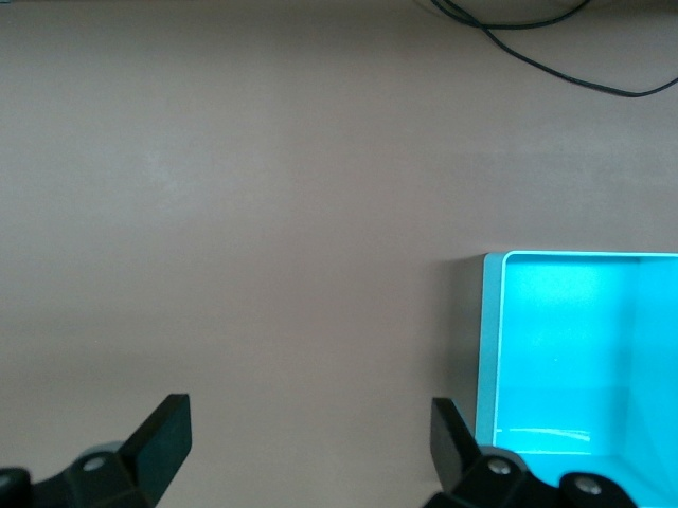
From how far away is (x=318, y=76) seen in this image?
569mm

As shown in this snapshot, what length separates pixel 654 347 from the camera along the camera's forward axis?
55.9cm

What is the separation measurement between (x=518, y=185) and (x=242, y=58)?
42.7 cm

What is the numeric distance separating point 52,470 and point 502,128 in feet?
2.779

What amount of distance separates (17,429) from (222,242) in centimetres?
43.6

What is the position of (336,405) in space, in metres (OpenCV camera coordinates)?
(-0.008, 0.224, 0.610)

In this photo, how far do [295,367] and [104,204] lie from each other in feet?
1.204

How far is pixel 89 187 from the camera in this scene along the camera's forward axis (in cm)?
59.1

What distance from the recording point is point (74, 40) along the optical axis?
22.58 inches

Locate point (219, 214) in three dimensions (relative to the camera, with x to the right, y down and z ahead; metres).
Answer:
(-0.175, -0.060, 0.590)

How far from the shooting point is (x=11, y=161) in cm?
59.1

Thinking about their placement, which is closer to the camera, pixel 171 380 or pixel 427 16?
pixel 427 16

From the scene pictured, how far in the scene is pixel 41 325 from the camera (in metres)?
0.611

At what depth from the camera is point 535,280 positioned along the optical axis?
1.921 feet

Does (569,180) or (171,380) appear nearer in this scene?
(569,180)

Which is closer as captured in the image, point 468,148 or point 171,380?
point 468,148

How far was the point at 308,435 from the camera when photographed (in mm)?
615

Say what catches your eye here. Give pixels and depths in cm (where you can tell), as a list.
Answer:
- turquoise bin (494, 348): 51.2 cm
- black cable (542, 67)
